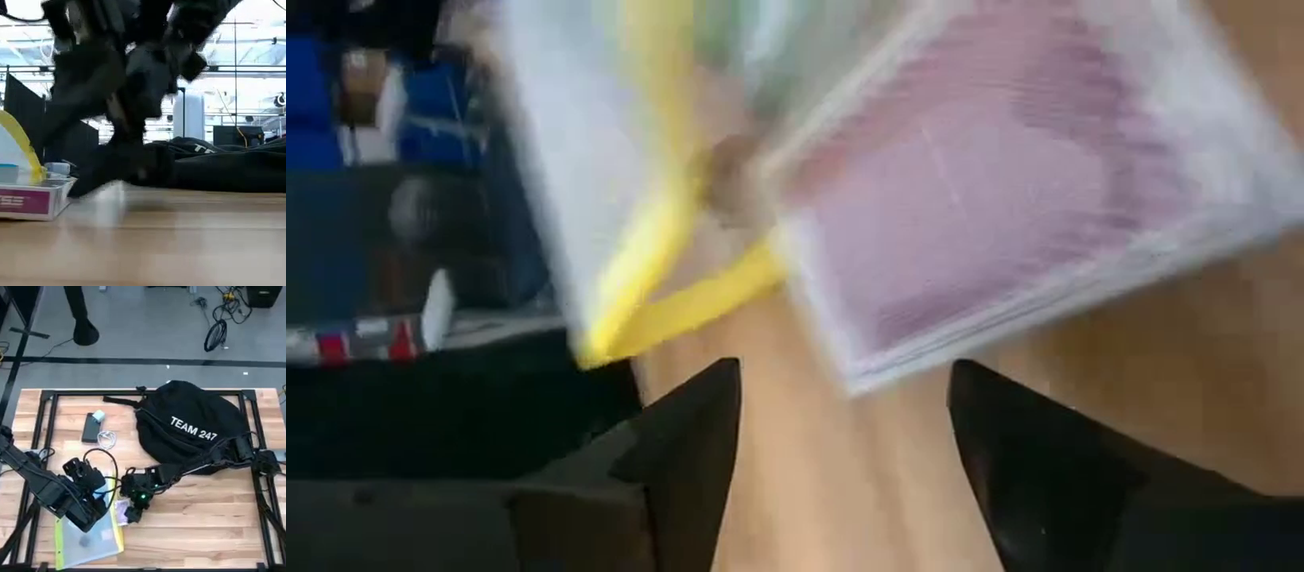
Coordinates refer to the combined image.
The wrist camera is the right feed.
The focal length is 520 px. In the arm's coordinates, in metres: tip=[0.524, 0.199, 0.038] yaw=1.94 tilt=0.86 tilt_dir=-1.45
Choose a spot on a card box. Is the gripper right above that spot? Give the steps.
Card box: at (1020, 189)
Where the gripper would land: (924, 350)
Offset right in the image ≈ 0.021 m
Offset up in the image ≈ 0.039 m
Image right, in the arm's axes = (cos(yaw), sin(yaw)) = (cos(1.94), sin(1.94)) = (-0.361, 0.933)
Image up, in the arm's axes = (-sin(yaw), cos(yaw)) = (-0.933, -0.361)
Move = offset right × image right + offset up × image up = 0.021 × (-0.361, 0.933) + 0.039 × (-0.933, -0.361) = (-0.044, 0.006) m
New position = tip + move = (0.524, 0.199) + (-0.044, 0.006) = (0.480, 0.205) m
Length of the move = √((-0.044)² + 0.006²) = 0.044 m
Lined up (within 0.02 m)? 0.044 ≥ 0.02, so no
